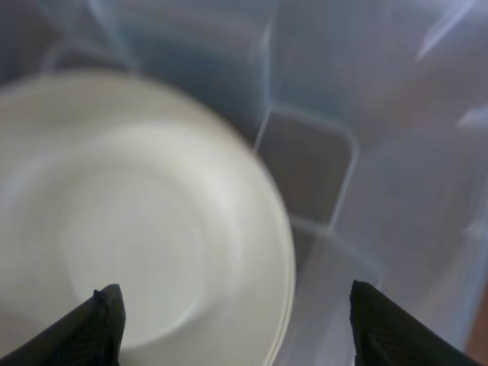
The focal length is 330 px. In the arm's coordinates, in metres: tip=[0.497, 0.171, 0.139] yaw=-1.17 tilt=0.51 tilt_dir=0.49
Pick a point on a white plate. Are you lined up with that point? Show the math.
White plate: at (87, 187)
Spot straight below the gripper: (237, 254)
Error right in the image: about -0.098 m
Error up in the image: about 0.040 m
Image right, in the arm's axes = (cos(yaw), sin(yaw)) = (cos(-1.17), sin(-1.17)) = (0.390, -0.921)
Image up, in the arm's axes = (-sin(yaw), cos(yaw)) = (0.921, 0.390)
Move = error right * image right + error up * image up = -0.098 * (0.390, -0.921) + 0.040 * (0.921, 0.390) = (-0.001, 0.106) m
Target = tip + move = (0.497, 0.171) + (-0.001, 0.106) = (0.496, 0.277) m
Distance to move = sqrt((-0.001)^2 + 0.106^2) = 0.106 m
Lined up (within 0.02 m)? 0.106 >= 0.02, so no
